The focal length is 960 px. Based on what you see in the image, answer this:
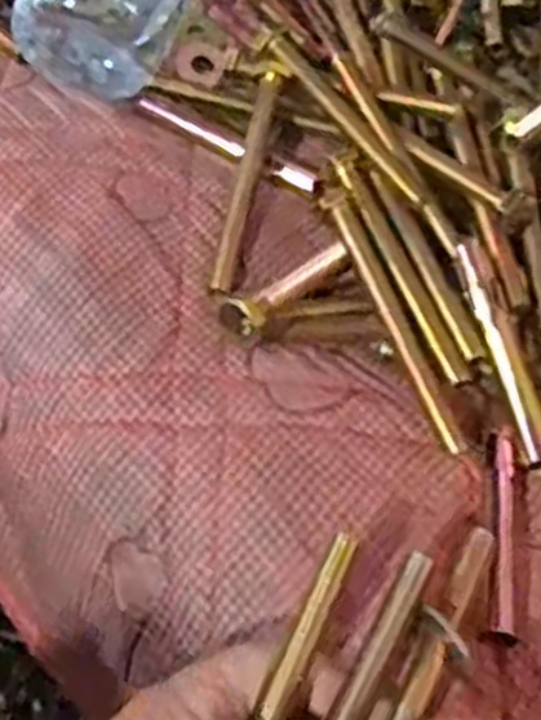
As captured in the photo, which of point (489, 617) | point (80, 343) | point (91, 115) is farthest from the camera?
point (91, 115)

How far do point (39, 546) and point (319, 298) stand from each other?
0.446 feet

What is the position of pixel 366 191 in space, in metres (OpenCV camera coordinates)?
(0.037, -0.065, 0.371)

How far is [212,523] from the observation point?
318mm

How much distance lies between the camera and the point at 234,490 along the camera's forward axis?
31.9cm

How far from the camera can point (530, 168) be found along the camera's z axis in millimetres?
387

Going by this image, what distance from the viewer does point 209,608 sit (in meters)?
0.31

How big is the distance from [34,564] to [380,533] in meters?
0.13

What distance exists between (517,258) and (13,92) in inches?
8.39

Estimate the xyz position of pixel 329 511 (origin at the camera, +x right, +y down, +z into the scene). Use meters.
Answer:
(0.018, 0.047, 0.312)

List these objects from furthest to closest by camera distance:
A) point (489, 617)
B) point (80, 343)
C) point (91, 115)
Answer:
1. point (91, 115)
2. point (80, 343)
3. point (489, 617)

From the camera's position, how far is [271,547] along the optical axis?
31.0 cm

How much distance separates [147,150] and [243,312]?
103 mm

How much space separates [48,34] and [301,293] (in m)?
0.15

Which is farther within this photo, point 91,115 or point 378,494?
point 91,115

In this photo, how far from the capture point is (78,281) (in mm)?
347

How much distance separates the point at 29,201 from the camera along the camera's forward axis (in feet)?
1.19

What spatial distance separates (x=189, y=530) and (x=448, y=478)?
0.284 ft

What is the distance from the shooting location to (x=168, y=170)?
38.1 cm

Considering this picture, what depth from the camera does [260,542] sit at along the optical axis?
1.022 feet

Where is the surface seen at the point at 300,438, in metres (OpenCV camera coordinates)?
(0.009, 0.025, 0.325)

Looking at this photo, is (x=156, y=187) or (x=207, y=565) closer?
(x=207, y=565)

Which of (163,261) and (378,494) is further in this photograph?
(163,261)
